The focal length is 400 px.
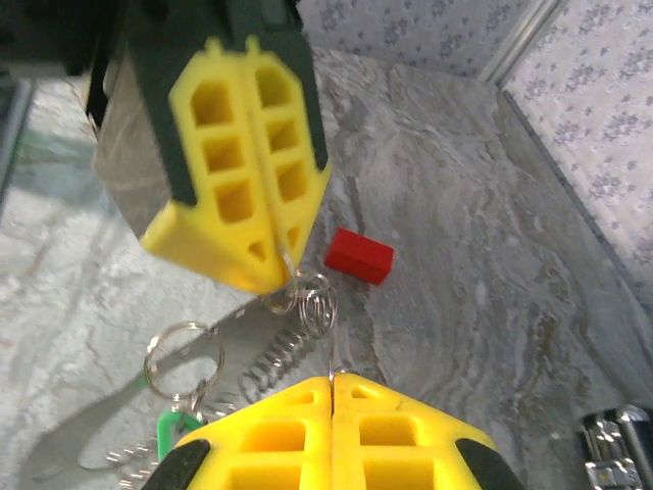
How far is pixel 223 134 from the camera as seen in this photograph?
0.10 m

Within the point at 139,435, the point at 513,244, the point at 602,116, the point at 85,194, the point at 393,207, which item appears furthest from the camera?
the point at 602,116

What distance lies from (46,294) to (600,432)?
0.47 metres

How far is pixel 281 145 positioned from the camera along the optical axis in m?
0.11

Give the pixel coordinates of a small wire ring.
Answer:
(317,307)

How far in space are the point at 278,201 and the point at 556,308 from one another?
1.509 ft

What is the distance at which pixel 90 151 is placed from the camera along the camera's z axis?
38.1cm

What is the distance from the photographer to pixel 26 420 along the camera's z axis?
9.89 inches

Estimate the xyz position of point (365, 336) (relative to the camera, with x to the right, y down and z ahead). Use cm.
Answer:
(3.4, 8.3, 36.3)

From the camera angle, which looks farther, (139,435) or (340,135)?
(340,135)

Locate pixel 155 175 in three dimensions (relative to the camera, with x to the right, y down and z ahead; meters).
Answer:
(-0.040, -0.016, 0.091)

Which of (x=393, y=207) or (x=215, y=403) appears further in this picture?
(x=393, y=207)

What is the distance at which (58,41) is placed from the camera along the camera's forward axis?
97 millimetres

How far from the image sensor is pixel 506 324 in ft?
1.40

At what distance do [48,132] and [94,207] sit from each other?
0.331ft

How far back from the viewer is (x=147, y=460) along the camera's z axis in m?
0.26

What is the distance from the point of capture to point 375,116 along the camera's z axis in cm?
56.5

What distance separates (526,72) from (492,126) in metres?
0.17
